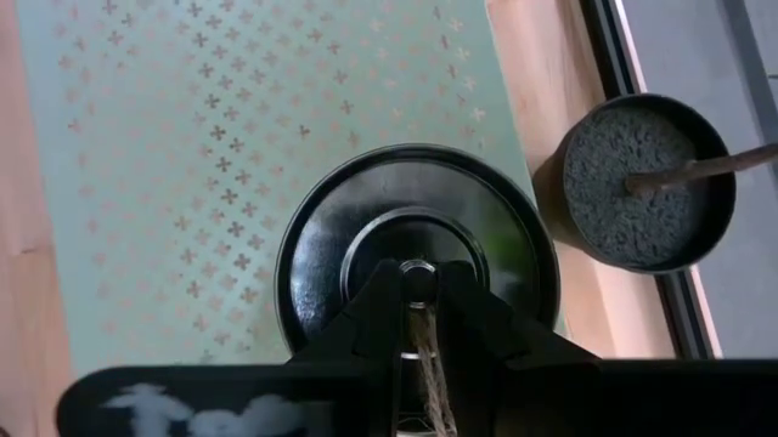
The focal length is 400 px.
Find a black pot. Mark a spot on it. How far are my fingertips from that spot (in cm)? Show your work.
Where the fingertips would meet: pixel (425, 287), depth ≈ 10.9 cm
Black pot: pixel (415, 202), depth ≈ 10.9 cm
Forward = object depth - fingertip depth = 10.9 - 10.9 = 0.0 cm
Right of the fingertips ≈ -0.3 cm
Down from the fingertips ≈ -2.3 cm
Straight-line distance = √(forward² + right² + down²) = √(0.0² + (-0.3)² + (-2.3)²) = 2.3 cm
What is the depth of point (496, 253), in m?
0.111
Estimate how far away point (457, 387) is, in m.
0.083
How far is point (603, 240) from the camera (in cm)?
26.1
